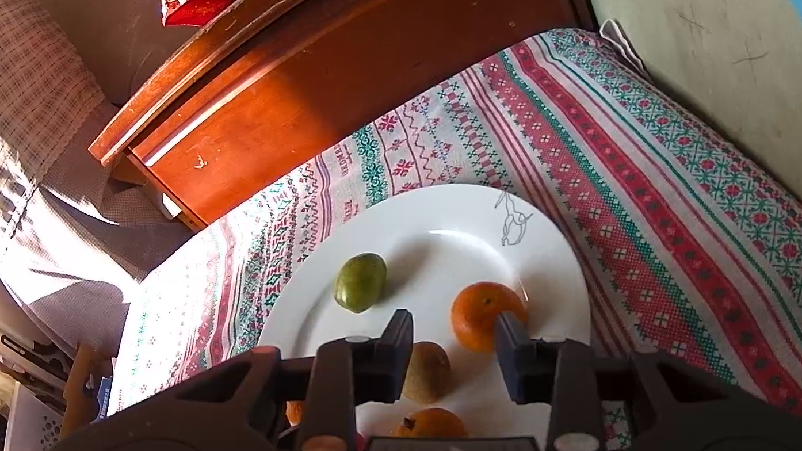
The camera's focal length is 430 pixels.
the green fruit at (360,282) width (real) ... 0.028 meters.
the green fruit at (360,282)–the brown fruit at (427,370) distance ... 0.073 meters.
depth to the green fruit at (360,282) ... 0.232 meters.
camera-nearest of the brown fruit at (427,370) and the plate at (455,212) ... The brown fruit.
